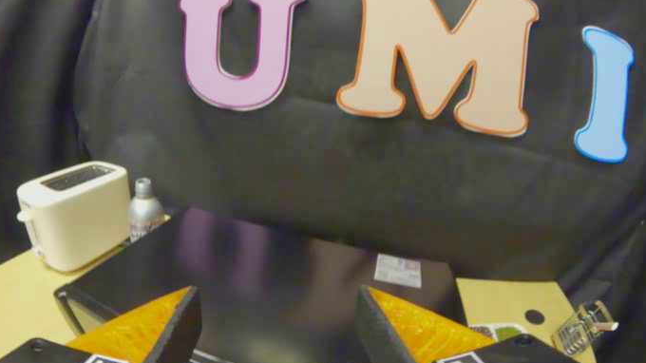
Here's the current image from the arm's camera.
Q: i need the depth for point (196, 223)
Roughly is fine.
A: 0.31 m.
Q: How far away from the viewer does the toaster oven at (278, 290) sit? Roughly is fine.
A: 0.24 m.
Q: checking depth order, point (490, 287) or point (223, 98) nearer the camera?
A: Point (490, 287).
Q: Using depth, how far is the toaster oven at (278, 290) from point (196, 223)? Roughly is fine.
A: 0.13 m.
